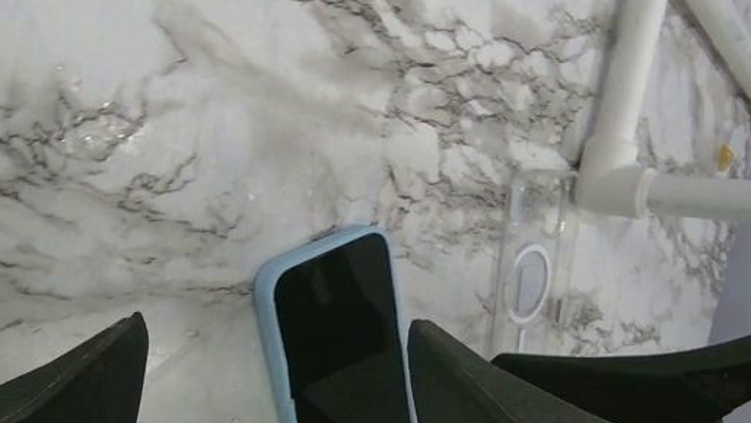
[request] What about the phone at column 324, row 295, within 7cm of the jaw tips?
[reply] no
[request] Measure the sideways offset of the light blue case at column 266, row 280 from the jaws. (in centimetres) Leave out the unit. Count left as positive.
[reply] 0.8
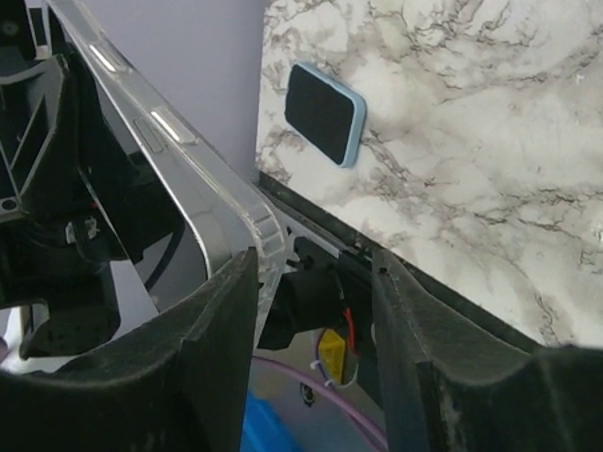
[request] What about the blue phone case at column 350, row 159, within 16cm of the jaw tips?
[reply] no
